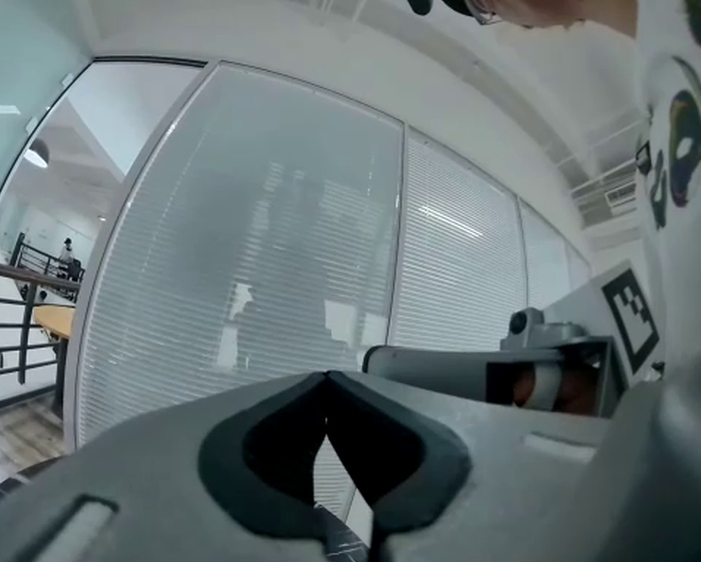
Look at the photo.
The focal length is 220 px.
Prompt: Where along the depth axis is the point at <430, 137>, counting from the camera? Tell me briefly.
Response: In this image, the depth of the point at <430, 137> is roughly 45.9 inches.

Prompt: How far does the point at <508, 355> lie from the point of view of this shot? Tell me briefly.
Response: The range from the camera to the point at <508, 355> is 3.4 inches.

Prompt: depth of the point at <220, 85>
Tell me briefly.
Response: The point at <220, 85> appears at a camera distance of 29.3 inches.

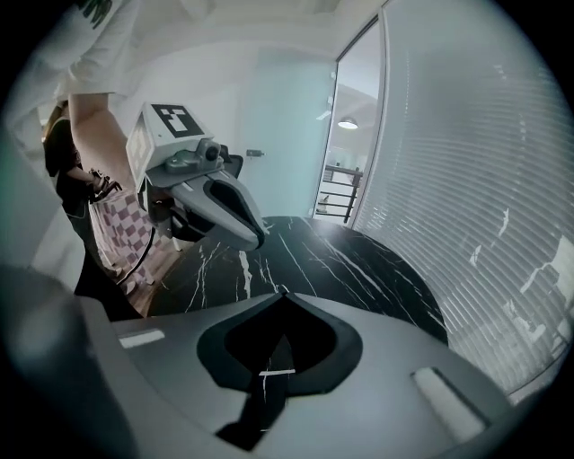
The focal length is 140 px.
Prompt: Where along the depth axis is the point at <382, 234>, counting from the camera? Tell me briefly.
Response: In this image, the depth of the point at <382, 234> is roughly 25.2 inches.

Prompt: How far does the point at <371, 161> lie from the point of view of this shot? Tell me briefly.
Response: The range from the camera to the point at <371, 161> is 27.7 inches.

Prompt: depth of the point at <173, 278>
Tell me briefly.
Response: The point at <173, 278> appears at a camera distance of 10.8 inches.

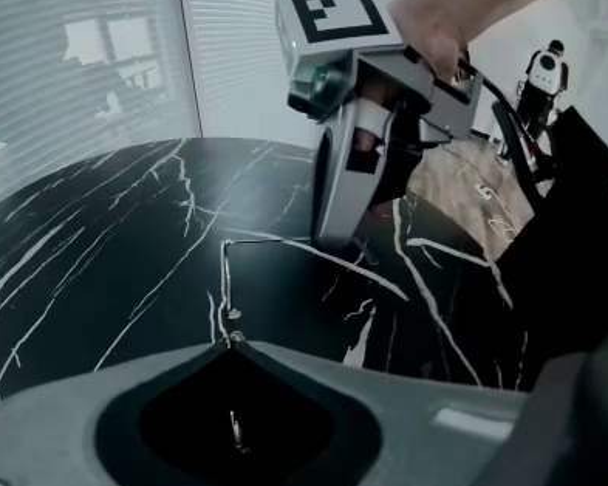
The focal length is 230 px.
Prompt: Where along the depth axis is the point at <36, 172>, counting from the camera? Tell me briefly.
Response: In this image, the depth of the point at <36, 172> is roughly 10.0 inches.

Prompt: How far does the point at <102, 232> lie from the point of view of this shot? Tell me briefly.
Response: The range from the camera to the point at <102, 232> is 7.6 inches.

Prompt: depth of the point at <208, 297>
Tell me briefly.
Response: The point at <208, 297> appears at a camera distance of 6.7 inches.

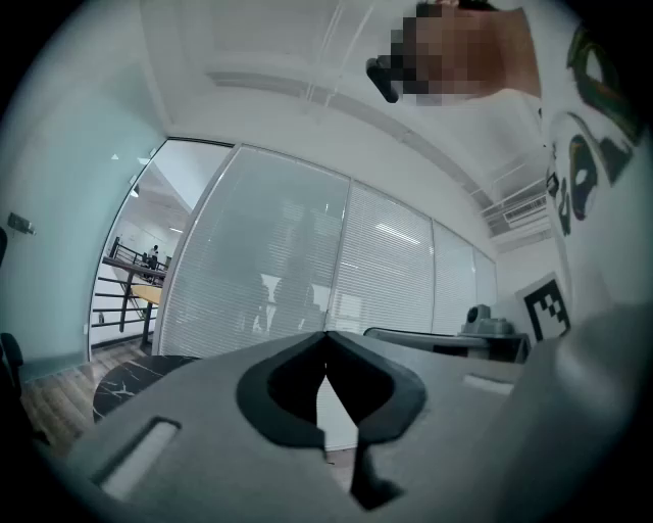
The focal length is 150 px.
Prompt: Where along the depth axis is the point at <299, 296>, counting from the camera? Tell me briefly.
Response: In this image, the depth of the point at <299, 296> is roughly 40.4 inches.

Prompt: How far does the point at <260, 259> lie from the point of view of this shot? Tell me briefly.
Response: The range from the camera to the point at <260, 259> is 39.7 inches.

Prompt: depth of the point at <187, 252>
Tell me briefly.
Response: The point at <187, 252> appears at a camera distance of 34.1 inches.

